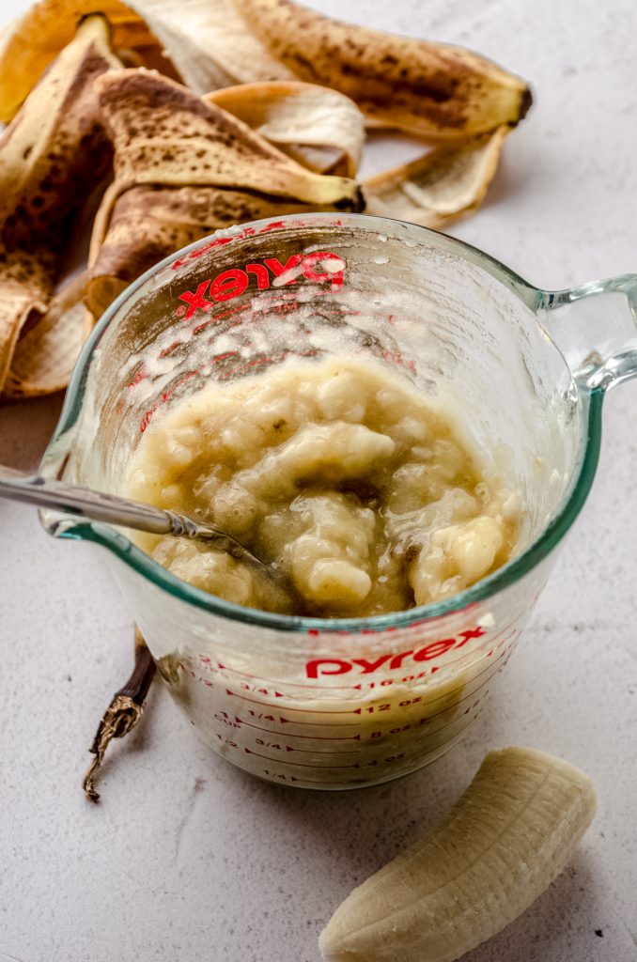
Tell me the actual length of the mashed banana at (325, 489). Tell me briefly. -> Around 9.3 cm, longest side.
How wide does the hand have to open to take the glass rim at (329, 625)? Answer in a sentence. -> It's about 11.2 cm across.
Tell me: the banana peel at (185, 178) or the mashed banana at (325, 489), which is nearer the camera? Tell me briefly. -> Should be the mashed banana.
